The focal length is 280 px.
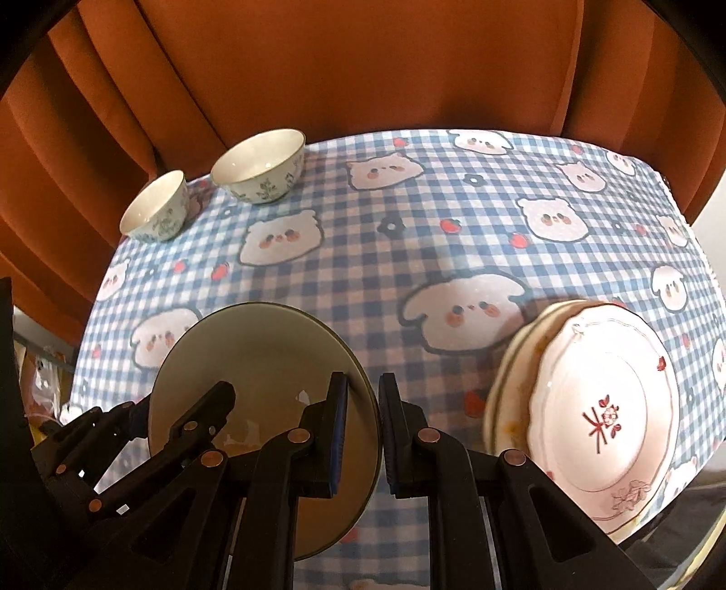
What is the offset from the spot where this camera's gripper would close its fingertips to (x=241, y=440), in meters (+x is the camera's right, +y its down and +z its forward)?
(-0.070, 0.037, 0.009)

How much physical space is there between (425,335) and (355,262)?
0.335 feet

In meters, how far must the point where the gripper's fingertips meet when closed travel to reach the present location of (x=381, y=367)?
0.096

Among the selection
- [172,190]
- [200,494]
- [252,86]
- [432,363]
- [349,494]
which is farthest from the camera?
[172,190]

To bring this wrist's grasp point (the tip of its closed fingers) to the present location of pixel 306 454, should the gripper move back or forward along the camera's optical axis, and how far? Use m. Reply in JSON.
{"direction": "back", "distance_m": 0.058}

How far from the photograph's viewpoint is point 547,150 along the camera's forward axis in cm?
34.2

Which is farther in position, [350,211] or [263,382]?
[350,211]

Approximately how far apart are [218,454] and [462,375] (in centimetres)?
19.1

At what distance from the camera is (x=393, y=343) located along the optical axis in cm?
23.1

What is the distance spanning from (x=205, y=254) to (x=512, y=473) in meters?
0.372

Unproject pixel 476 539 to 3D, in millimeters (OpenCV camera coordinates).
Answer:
(23, 46, 39)

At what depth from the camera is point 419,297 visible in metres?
0.248

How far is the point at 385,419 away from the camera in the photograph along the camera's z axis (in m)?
0.089

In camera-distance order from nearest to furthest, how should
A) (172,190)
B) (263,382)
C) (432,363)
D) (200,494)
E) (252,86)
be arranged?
(200,494), (263,382), (432,363), (252,86), (172,190)

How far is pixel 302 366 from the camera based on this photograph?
135 mm

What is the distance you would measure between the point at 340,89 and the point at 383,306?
1.092 ft

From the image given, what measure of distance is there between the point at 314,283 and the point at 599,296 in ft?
1.010

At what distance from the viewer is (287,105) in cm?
33.1

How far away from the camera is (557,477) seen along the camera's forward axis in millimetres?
127

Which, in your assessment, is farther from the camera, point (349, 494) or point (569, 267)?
point (569, 267)

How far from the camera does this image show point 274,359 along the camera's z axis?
0.463 ft

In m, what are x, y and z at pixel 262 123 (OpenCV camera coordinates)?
(-0.156, -0.300, 0.352)

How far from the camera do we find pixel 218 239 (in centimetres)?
32.5

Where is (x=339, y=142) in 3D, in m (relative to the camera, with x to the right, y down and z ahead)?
(-0.034, -0.272, 0.390)

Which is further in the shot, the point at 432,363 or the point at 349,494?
the point at 432,363

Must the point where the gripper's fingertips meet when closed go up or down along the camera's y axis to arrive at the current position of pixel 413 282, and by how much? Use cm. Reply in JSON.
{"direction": "up", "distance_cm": 6.3}

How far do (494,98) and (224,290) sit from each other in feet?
1.598
